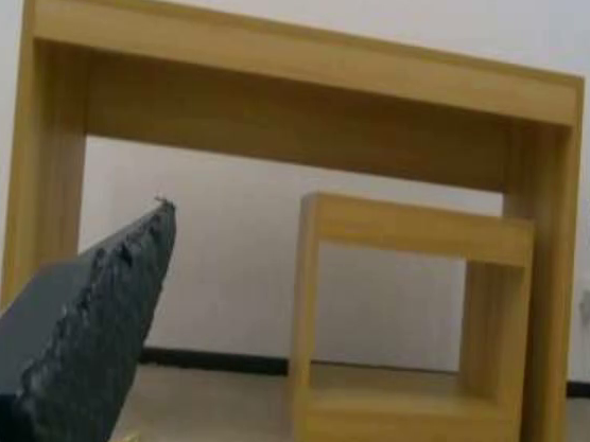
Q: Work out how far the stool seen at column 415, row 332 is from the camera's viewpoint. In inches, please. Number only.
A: 72.9
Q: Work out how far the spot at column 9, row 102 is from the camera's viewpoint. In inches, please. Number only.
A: 70.1
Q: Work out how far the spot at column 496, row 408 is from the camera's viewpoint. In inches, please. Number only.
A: 51.5
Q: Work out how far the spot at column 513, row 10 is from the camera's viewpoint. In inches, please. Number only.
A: 74.5
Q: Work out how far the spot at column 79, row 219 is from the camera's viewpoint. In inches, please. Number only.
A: 60.1
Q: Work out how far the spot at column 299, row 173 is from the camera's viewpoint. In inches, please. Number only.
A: 73.1
